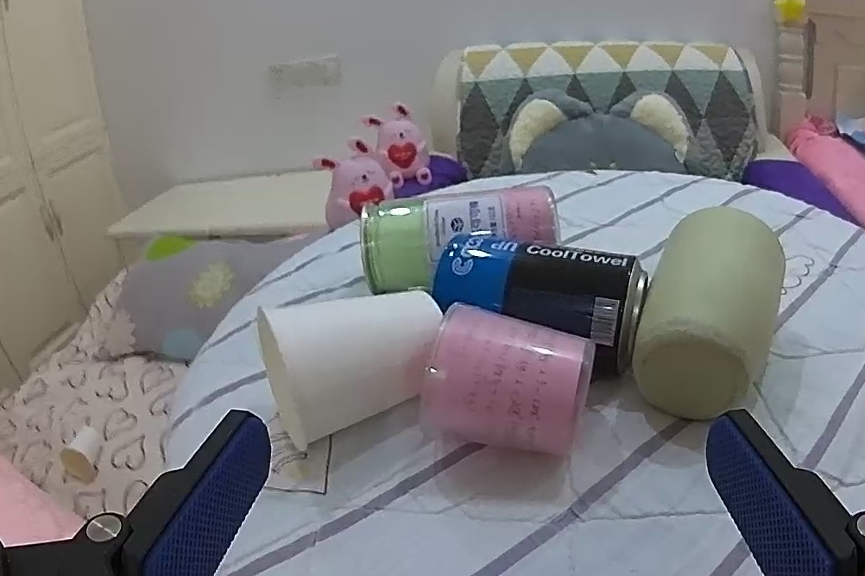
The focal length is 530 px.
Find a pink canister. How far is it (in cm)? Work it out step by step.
Location: (505, 379)
Edge pixels: (427, 363), (583, 406)
Size in the image = sqrt((583 - 427)^2 + (406 - 363)^2) = 162 px
Real size: about 6.8 cm
Depth = focal length * real size / size in the image = 530 * 6.8 / 162 = 22.2 cm
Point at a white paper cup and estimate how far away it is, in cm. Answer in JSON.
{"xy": [345, 362], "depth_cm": 22.9}
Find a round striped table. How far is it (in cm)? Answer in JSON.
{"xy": [496, 556], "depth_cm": 18.5}
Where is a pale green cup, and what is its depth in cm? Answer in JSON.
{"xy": [708, 323], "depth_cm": 22.0}
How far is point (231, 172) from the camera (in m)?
1.583
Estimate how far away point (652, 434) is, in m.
0.237
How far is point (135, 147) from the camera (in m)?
1.609
